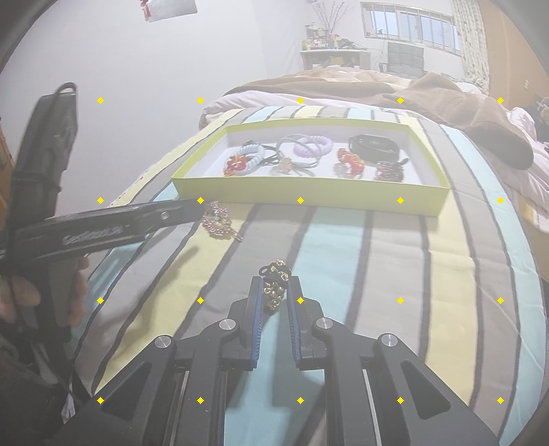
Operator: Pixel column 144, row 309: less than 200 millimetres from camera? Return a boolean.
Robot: true
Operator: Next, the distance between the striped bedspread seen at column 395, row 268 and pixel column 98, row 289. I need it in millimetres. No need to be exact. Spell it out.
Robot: two hundred seventy-two millimetres
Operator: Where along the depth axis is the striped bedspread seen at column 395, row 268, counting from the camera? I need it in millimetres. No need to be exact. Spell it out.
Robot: one hundred thirty millimetres
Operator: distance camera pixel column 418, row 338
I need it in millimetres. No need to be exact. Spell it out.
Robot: ninety-three millimetres
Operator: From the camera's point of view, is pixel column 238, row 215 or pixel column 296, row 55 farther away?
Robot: pixel column 296, row 55
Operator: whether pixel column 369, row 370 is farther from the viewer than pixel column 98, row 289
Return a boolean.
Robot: false
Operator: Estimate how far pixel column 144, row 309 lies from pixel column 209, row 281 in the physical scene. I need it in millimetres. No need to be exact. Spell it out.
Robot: sixty-two millimetres
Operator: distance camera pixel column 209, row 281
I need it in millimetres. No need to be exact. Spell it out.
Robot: one hundred fifty-one millimetres
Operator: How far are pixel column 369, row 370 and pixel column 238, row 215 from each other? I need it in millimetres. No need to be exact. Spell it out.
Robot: one hundred sixty-five millimetres
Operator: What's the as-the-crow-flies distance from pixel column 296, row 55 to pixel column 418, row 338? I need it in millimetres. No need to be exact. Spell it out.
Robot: two thousand five hundred ninety-five millimetres
